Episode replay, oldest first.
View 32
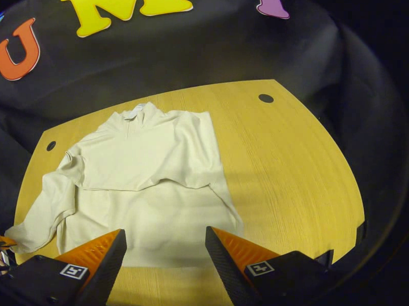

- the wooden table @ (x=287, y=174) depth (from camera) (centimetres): 36
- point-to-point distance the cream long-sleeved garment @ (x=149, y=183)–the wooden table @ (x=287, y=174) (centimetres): 32
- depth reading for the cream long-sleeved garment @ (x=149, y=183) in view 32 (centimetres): 32
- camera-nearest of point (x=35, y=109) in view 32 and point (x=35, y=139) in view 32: point (x=35, y=109) in view 32
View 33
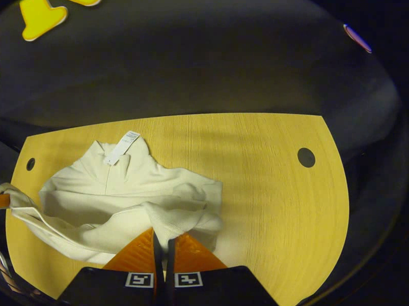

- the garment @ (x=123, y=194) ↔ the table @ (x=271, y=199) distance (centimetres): 32
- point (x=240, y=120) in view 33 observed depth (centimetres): 42
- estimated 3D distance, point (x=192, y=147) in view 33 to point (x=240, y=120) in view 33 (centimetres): 16
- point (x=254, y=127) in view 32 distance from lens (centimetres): 45
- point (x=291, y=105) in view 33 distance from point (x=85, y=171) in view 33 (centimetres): 59
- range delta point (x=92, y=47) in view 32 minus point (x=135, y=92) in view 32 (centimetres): -22
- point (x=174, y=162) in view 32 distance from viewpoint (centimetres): 35
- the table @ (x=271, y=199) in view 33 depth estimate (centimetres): 32
